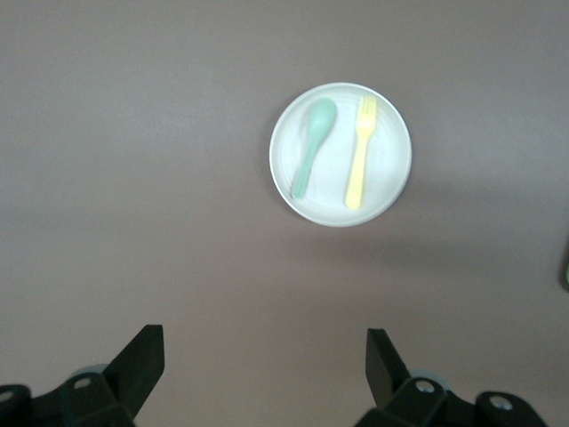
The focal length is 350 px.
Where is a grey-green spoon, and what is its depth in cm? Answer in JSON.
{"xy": [323, 110], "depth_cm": 48.1}
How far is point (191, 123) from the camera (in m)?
0.507
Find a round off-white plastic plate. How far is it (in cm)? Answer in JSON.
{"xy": [388, 164], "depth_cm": 50.6}
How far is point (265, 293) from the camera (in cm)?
55.0
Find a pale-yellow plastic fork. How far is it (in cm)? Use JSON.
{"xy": [366, 119], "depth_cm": 49.0}
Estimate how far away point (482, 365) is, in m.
0.560
